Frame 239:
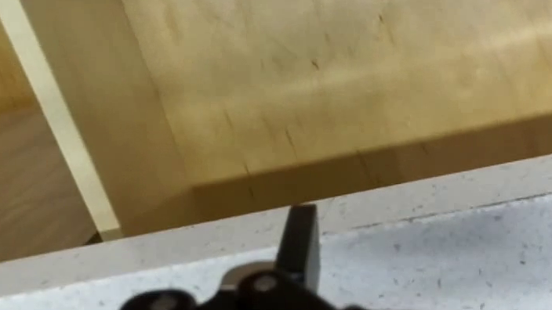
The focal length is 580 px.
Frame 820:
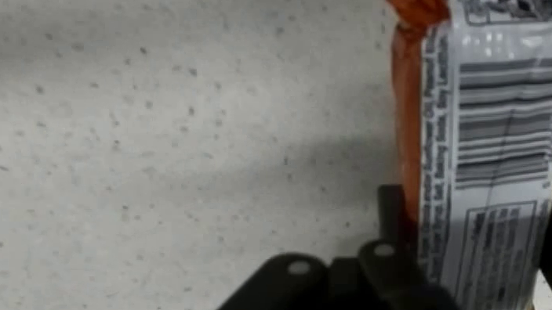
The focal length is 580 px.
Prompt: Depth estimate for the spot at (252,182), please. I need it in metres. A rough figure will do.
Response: It's roughly 0.21 m from the lens.

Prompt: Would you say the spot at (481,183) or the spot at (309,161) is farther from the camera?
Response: Probably the spot at (309,161).

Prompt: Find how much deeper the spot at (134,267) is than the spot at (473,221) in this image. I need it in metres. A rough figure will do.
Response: Looks like 0.10 m.

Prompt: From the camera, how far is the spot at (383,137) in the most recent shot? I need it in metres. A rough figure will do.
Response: Roughly 0.20 m from the viewpoint.

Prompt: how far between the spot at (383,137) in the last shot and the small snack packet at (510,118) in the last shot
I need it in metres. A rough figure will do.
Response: 0.07 m or so.

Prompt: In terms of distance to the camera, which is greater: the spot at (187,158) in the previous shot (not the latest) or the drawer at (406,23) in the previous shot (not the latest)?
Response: I'd go with the spot at (187,158) in the previous shot (not the latest).

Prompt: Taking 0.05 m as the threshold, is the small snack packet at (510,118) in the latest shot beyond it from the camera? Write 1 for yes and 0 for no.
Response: 1

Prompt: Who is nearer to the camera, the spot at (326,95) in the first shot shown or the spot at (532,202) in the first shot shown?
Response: The spot at (532,202) in the first shot shown, it seems.

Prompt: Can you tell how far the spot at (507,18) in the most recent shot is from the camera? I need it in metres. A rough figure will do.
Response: 0.11 m.

